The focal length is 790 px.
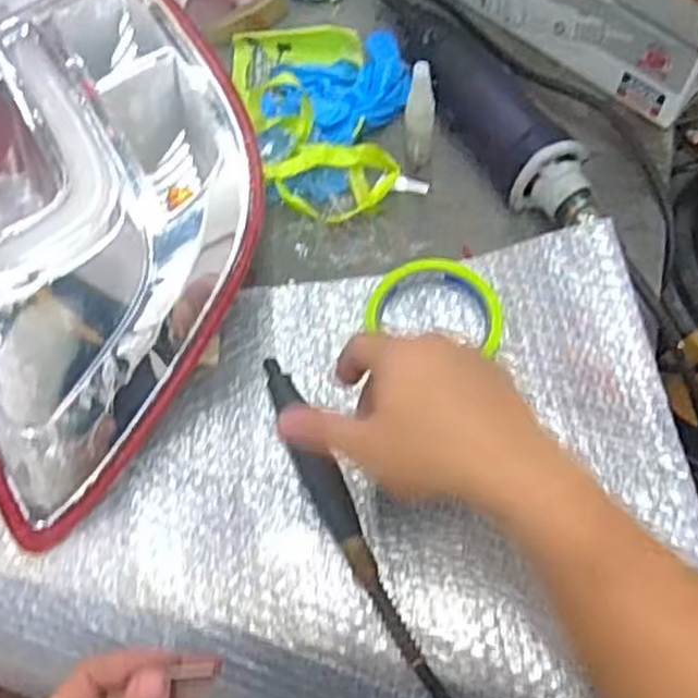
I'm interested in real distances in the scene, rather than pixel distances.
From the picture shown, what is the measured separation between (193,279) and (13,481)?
0.552 feet

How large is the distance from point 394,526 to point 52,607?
0.750 feet

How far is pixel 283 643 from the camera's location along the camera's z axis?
488mm

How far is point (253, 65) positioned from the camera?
2.272ft

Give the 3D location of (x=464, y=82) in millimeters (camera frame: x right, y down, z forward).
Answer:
(90, -210, 627)

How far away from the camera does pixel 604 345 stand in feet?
1.749

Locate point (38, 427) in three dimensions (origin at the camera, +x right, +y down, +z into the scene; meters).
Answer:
(-0.191, 0.049, 0.479)

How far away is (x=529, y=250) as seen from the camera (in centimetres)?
57.4

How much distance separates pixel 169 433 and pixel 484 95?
14.01 inches

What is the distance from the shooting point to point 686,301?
0.748 m

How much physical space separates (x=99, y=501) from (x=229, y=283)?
0.169 meters

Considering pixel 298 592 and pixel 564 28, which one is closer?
pixel 298 592

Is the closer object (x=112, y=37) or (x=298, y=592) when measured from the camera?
(x=298, y=592)

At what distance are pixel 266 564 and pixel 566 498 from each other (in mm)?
208

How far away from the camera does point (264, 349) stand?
572mm

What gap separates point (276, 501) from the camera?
0.521m

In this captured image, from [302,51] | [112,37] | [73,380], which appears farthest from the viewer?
[302,51]

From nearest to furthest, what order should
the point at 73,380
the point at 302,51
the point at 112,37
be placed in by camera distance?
the point at 73,380
the point at 112,37
the point at 302,51

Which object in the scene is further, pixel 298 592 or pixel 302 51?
pixel 302 51

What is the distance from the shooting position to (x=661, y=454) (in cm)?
51.1

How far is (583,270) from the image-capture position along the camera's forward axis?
0.555 metres

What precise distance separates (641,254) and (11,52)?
1.603 ft

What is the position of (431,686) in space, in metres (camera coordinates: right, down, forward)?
(0.049, 0.204, 0.471)
